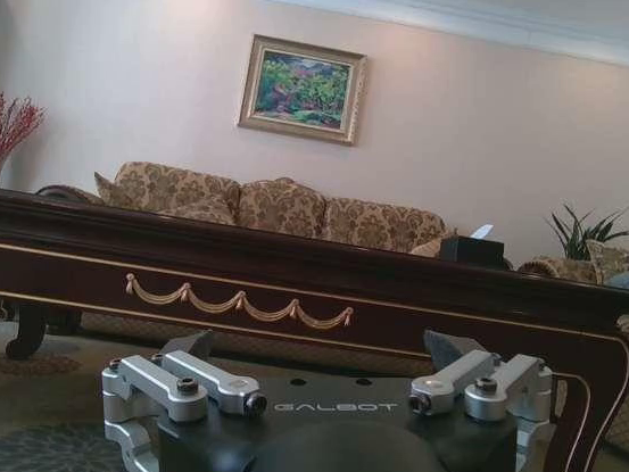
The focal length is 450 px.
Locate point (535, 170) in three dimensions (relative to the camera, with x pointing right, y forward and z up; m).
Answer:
(1.530, 3.129, 0.459)

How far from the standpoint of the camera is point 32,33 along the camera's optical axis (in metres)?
2.852

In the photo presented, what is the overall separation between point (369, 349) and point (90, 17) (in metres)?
3.087

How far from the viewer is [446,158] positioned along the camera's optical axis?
3.076m

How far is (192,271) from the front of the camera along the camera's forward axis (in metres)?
0.862

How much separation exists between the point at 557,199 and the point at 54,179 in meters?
3.388

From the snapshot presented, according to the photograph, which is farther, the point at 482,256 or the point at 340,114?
the point at 340,114

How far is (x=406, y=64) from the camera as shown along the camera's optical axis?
3.104 m

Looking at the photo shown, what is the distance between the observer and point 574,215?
3.129m

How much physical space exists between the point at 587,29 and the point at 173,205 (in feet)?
10.278

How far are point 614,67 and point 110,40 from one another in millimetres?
3548

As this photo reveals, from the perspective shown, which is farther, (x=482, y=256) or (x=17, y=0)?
(x=17, y=0)

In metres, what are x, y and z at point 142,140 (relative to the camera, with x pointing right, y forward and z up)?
(-1.134, 2.885, 0.631)

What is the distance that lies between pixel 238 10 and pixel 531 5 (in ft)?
6.588

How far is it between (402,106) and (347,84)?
0.404 m

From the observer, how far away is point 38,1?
287.1 cm

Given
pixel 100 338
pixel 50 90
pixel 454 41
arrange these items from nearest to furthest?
1. pixel 100 338
2. pixel 50 90
3. pixel 454 41

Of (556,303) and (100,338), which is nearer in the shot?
(556,303)

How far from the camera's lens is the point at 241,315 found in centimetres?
86.8

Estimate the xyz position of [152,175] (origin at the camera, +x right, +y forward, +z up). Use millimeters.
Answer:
(-955, 2588, 356)

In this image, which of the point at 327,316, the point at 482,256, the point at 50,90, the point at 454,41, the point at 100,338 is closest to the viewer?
the point at 327,316

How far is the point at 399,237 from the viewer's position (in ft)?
8.721

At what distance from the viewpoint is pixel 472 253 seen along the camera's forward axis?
1.097 meters
